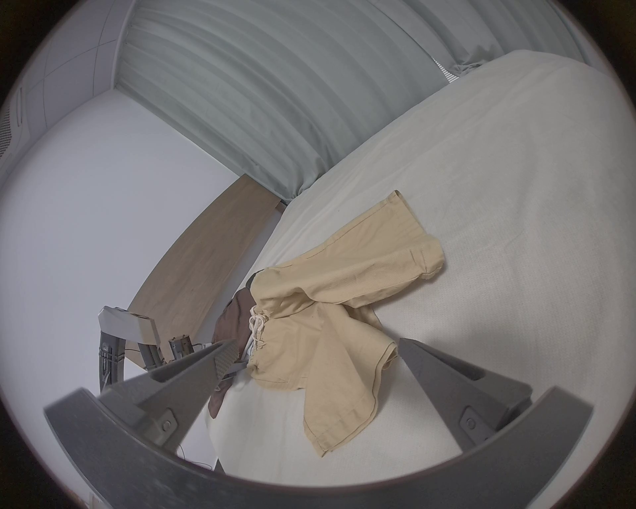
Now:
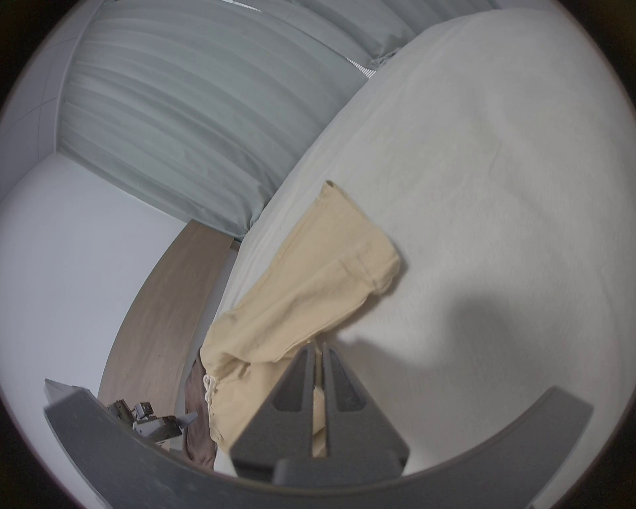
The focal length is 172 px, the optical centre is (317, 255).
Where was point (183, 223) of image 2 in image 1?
[236, 175]
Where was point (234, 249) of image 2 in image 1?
[278, 210]
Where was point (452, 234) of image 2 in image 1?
[473, 266]
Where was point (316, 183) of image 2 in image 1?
[381, 183]
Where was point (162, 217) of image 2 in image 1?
[216, 166]
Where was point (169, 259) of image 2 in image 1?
[218, 206]
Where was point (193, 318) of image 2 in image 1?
[230, 264]
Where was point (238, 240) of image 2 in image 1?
[285, 202]
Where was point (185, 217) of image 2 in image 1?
[238, 171]
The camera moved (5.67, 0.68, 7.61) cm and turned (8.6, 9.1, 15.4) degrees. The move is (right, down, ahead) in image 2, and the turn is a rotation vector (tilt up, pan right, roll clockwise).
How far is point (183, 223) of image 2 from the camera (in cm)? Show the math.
Same point in image 1: (236, 175)
Lens distortion: too large to triangulate
Depth ≈ 118.3 cm
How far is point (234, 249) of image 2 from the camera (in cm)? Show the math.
Same point in image 1: (278, 210)
Lens distortion: small
With the camera's turn undone = (278, 210) rotated by (-8.6, -9.1, -15.4) degrees = (242, 251)
Parallax in x = 242 - 234 = 8 px, too small to triangulate
Depth ≈ 131.1 cm
